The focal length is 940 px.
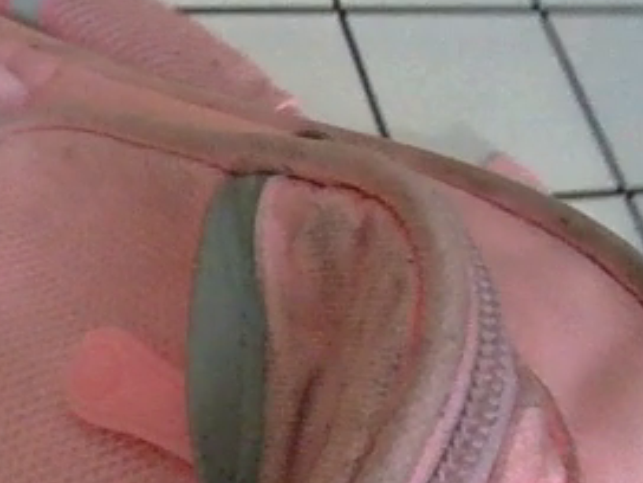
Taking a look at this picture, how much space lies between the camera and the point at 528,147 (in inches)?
15.86

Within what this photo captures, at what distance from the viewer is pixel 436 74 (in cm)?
41.0

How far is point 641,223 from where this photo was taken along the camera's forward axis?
398 millimetres

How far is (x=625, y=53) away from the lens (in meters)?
0.45

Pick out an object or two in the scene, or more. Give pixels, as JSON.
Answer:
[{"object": "zip", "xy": [485, 387]}]

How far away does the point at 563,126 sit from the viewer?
0.42m

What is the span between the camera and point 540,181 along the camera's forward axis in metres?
0.40

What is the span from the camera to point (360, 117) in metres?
0.38

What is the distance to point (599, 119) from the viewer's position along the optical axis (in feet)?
1.39
